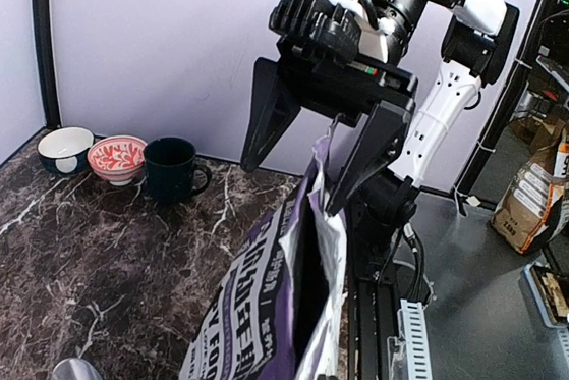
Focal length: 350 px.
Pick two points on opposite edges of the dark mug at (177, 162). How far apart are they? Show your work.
Real size ≈ 11.1 cm
Opposite edges: (175, 137), (181, 200)
Size in pixels = √((181 − 175)² + (200 − 137)²) = 63 px
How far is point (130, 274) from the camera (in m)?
0.47
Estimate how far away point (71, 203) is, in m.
0.56
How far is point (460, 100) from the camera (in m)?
0.41
